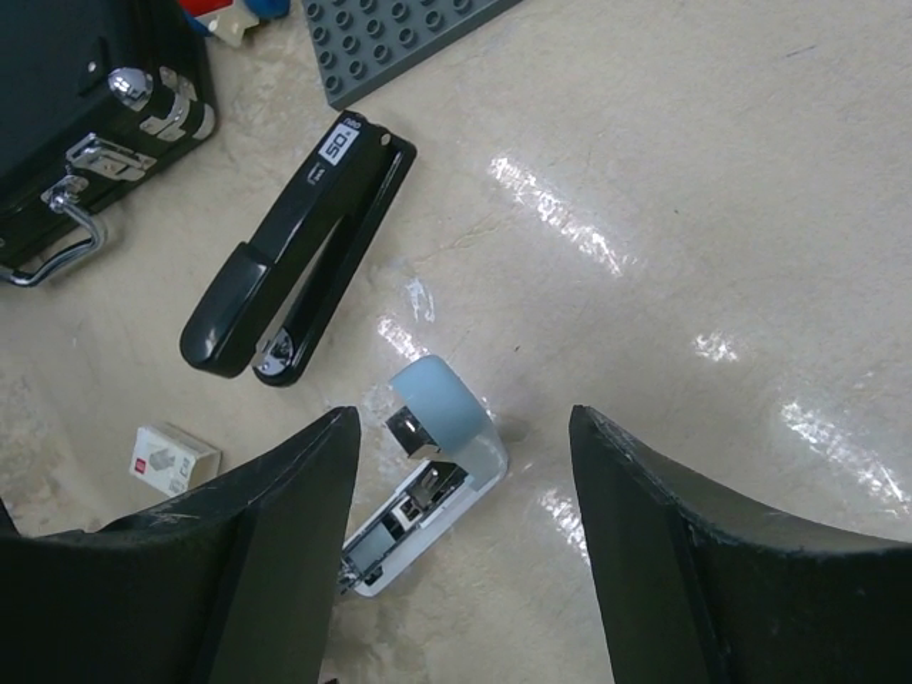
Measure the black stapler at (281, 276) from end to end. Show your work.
Actual span ≈ 14.0 cm
Endpoints: (229, 377), (365, 118)
Span in the image = √((365 - 229)² + (377 - 118)²) = 293 px
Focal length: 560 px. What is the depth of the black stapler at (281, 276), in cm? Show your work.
Depth = focal length × actual span / span in the image = 560 × 14.0 / 293 = 26.8 cm
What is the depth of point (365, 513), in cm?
28.8
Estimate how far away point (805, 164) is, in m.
0.214
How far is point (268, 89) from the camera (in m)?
0.334
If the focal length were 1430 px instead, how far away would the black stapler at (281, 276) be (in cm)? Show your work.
Depth = focal length × actual span / span in the image = 1430 × 14.0 / 293 = 68.3 cm
